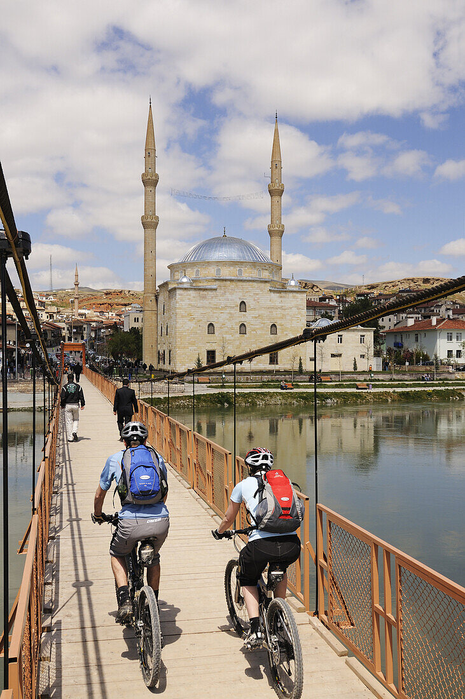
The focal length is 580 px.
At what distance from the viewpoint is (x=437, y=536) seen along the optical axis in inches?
494

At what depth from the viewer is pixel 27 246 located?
2771mm

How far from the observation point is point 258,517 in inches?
133

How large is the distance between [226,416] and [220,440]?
761 cm

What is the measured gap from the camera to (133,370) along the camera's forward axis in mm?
49750

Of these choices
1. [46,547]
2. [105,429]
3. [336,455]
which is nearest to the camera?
[46,547]

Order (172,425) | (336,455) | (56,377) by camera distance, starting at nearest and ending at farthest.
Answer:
(172,425), (336,455), (56,377)

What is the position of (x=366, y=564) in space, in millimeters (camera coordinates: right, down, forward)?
(1966, 3155, 8469)

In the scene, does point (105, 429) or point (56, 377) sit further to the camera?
point (56, 377)

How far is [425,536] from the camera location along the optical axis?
41.0 ft

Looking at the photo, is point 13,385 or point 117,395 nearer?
point 117,395

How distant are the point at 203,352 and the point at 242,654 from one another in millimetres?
52493

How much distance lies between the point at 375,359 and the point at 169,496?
2312 inches

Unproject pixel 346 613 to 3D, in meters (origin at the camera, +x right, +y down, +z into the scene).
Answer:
(0.81, 1.88, 4.12)

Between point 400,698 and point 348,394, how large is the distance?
39.0 metres

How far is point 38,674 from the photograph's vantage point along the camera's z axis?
3.38 metres

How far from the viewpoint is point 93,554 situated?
19.2 feet

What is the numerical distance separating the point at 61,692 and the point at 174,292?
2102 inches

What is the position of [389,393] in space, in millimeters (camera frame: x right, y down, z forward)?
(11510, 3192, 42344)

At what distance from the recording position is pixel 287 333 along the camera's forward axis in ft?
194

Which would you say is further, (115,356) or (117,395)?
(115,356)

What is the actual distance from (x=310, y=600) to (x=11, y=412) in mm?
30935

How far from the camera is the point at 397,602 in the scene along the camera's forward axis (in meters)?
3.32
